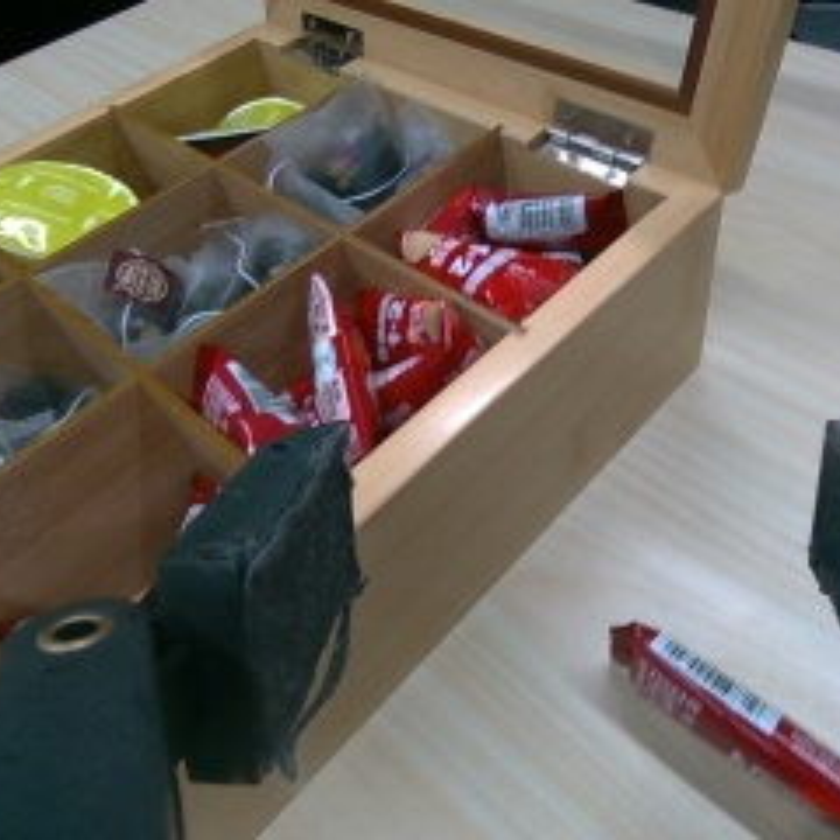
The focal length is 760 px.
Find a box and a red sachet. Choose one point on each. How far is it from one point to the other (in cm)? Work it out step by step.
Box: pixel (50, 533), depth ≈ 19.5 cm
Red sachet: pixel (684, 687), depth ≈ 18.4 cm
Offset in the image plane ≈ 16.4 cm
Depth offset = 19.5 - 18.4 = 1.1 cm
Total distance = sqrt(offset in the image plane^2 + depth offset^2) = sqrt(16.4^2 + 1.1^2) = 16.4 cm
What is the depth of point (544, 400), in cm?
20.0
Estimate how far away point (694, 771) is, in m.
0.193
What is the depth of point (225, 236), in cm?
23.6
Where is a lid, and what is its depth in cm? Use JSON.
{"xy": [540, 64], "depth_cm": 24.9}
